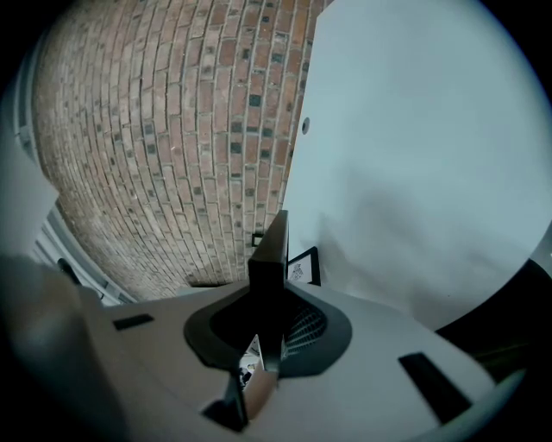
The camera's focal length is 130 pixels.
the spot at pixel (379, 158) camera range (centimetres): 15.6
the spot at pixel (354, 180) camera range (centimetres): 21.0
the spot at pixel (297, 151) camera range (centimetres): 43.9
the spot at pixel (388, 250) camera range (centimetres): 14.8
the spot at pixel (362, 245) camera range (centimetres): 19.5
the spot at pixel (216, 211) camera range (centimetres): 58.1
